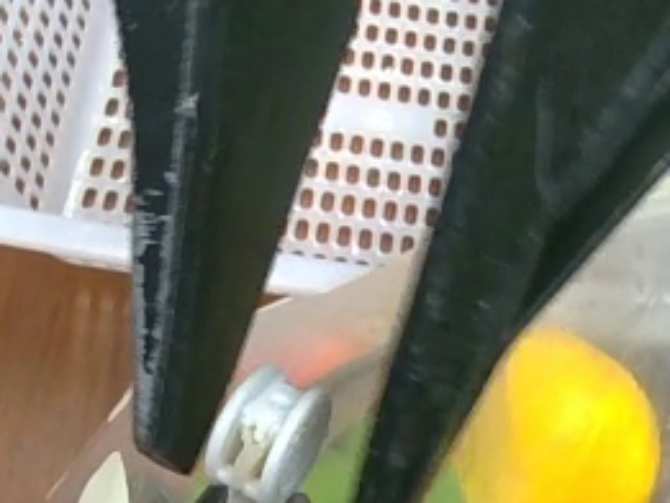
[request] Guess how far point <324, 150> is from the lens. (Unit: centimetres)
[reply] Approximately 46.3 centimetres.
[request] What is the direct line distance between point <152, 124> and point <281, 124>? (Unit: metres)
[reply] It's about 0.023 metres.
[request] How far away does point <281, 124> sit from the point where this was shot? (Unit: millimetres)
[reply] Around 119 millimetres.
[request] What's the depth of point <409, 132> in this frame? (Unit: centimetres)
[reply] Estimated at 47.2 centimetres.
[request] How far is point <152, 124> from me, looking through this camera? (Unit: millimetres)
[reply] Depth: 100 millimetres.
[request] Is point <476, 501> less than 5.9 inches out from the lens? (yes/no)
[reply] no
